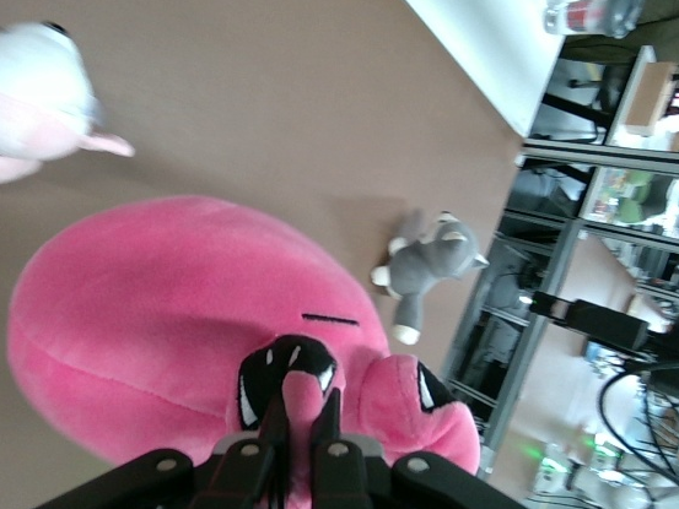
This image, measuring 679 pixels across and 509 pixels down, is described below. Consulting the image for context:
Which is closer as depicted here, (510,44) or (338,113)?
(338,113)

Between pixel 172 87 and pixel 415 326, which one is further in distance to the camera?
pixel 415 326

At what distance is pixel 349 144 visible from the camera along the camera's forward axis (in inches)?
32.12

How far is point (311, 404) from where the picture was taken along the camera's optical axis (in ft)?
0.45

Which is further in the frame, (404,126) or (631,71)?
(631,71)

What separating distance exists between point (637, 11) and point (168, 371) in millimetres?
1297

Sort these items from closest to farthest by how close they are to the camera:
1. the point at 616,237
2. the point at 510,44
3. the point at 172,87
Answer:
the point at 172,87, the point at 510,44, the point at 616,237

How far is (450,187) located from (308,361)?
96.6 cm

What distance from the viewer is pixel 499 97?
1.11m

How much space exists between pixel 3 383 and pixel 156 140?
0.33 metres

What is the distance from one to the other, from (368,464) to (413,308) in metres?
0.83

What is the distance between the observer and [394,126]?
886mm

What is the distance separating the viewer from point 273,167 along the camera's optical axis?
71.9cm

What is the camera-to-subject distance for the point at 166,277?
0.18 m

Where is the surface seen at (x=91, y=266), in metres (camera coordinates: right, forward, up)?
(-0.092, 0.174, -0.005)

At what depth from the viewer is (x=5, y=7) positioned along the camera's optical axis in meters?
0.45

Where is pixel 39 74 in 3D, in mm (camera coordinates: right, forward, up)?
(-225, 352, 136)

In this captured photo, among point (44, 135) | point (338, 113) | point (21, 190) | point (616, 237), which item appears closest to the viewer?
point (44, 135)

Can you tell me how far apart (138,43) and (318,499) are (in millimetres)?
583

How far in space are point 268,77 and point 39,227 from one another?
1.163 feet

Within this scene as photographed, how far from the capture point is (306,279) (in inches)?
7.73

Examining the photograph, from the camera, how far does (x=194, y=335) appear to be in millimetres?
170

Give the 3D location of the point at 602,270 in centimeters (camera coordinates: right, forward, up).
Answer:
(109.3, 197.8, -6.6)
